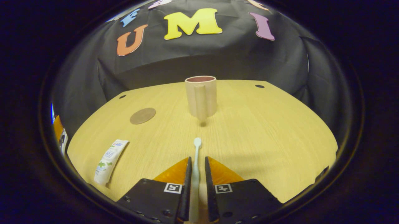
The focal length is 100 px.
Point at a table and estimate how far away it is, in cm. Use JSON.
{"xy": [265, 124], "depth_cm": 20.9}
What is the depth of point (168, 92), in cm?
45.7
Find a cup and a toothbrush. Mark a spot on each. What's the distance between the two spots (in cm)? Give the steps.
Cup: pixel (201, 96), depth ≈ 18.4 cm
Toothbrush: pixel (196, 162), depth ≈ 14.0 cm
Gap in the image plane ≈ 12.3 cm
Depth gap = 18.4 - 14.0 = 4.4 cm
Straight-line distance = sqrt(gap in the image plane^2 + depth gap^2) = sqrt(12.3^2 + 4.4^2) = 13.1 cm
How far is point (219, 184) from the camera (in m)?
0.073
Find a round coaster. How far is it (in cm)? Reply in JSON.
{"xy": [143, 115], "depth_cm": 28.6}
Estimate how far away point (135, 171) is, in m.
0.123
